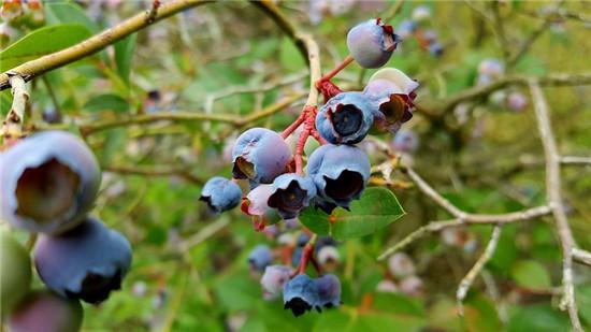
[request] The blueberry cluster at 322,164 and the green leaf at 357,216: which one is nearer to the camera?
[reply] The blueberry cluster.
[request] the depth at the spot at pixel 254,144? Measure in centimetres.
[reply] 16.8 centimeters.
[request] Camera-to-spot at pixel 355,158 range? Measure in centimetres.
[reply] 16.4 centimeters.
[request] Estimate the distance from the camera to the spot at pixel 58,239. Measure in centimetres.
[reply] 16.5 centimeters.
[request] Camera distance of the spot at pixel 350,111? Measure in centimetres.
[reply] 16.5 centimeters.
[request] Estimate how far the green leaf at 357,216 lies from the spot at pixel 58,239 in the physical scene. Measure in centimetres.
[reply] 6.0 centimeters.
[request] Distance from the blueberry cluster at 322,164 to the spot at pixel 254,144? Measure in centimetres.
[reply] 1.3 centimeters.
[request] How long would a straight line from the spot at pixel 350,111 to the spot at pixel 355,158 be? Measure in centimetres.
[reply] 0.8 centimeters.
